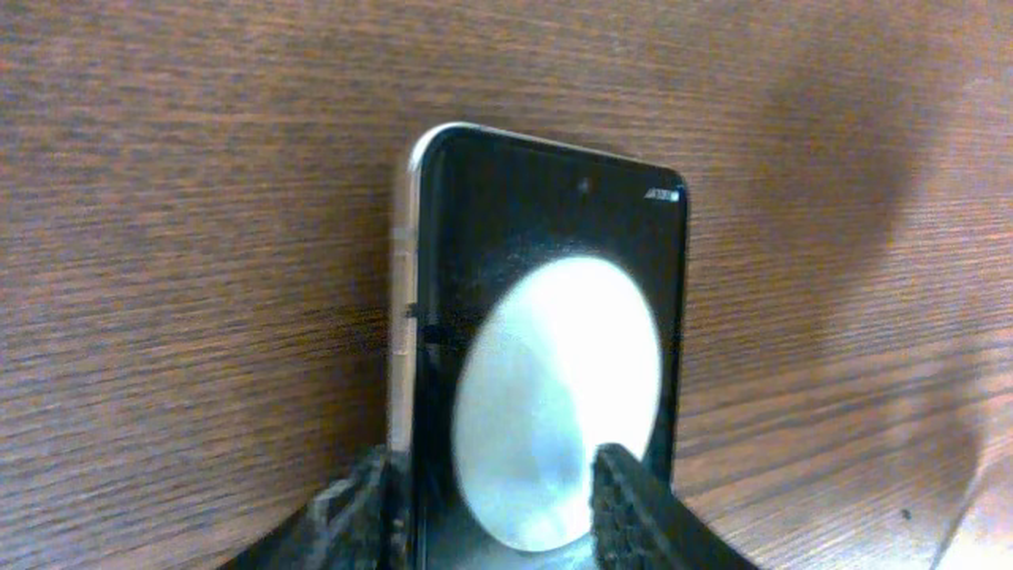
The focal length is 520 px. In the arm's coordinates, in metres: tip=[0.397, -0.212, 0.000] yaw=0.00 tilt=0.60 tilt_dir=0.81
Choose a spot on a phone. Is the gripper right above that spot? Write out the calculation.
Phone: pixel (540, 231)
Where the gripper would land: (502, 467)
Gap right in the image ≈ 0.005 m
Gap up in the image ≈ 0.044 m
Image right, in the arm's axes = (cos(yaw), sin(yaw)) = (cos(0.00), sin(0.00)) = (1.000, 0.000)
Image up, in the arm's axes = (-sin(yaw), cos(yaw)) = (0.000, 1.000)
Move = gap right · image right + gap up · image up = 0.005 · (1.000, 0.000) + 0.044 · (0.000, 1.000) = (0.005, 0.044) m
New position = tip + move = (0.397, -0.212) + (0.005, 0.044) = (0.402, -0.168) m
Distance to move = √(0.005² + 0.044²) = 0.044 m
Lined up (within 0.02 m)? 0.044 ≥ 0.02, so no
